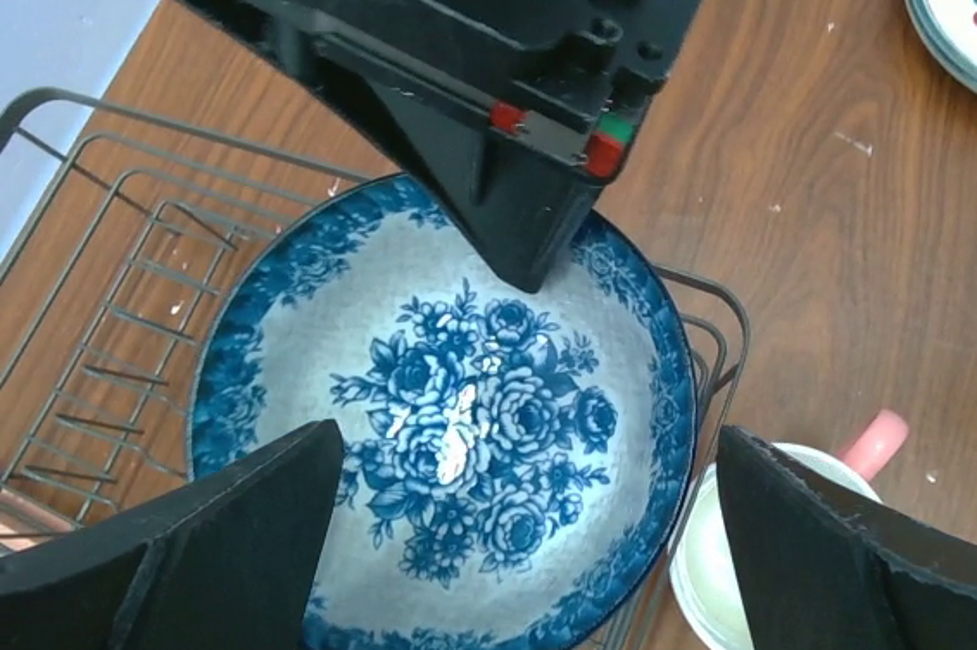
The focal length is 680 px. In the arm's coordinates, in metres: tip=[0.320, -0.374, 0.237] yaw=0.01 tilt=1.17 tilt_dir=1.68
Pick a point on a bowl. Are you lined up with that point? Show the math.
Bowl: at (515, 425)
Where the gripper would land if lowered straight down: (561, 458)
Gap right in the image ≈ -0.014 m
Gap up in the image ≈ 0.010 m
Image right, in the arm's axes = (cos(yaw), sin(yaw)) = (cos(0.01), sin(0.01)) = (1.000, 0.010)
Image up, in the arm's axes = (-sin(yaw), cos(yaw)) = (-0.010, 1.000)
Move = gap right · image right + gap up · image up = -0.014 · (1.000, 0.010) + 0.010 · (-0.010, 1.000) = (-0.014, 0.010) m
Target = tip + move = (0.320, -0.374) + (-0.014, 0.010) = (0.306, -0.364) m
Length of the move = √((-0.014)² + 0.010²) = 0.017 m
Lined up (within 0.02 m)? 0.017 < 0.02, so yes
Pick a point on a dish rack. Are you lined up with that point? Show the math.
Dish rack: at (156, 212)
Where the gripper would land if lowered straight down: (561, 458)
Gap right in the image ≈ -0.319 m
Gap up in the image ≈ 0.194 m
Image right, in the arm's axes = (cos(yaw), sin(yaw)) = (cos(0.01), sin(0.01)) = (1.000, 0.010)
Image up, in the arm's axes = (-sin(yaw), cos(yaw)) = (-0.010, 1.000)
Move = gap right · image right + gap up · image up = -0.319 · (1.000, 0.010) + 0.194 · (-0.010, 1.000) = (-0.321, 0.191) m
Target = tip + move = (0.320, -0.374) + (-0.321, 0.191) = (-0.001, -0.183) m
Length of the move = √((-0.321)² + 0.191²) = 0.374 m
Lined up (within 0.02 m)? 0.374 ≥ 0.02, so no
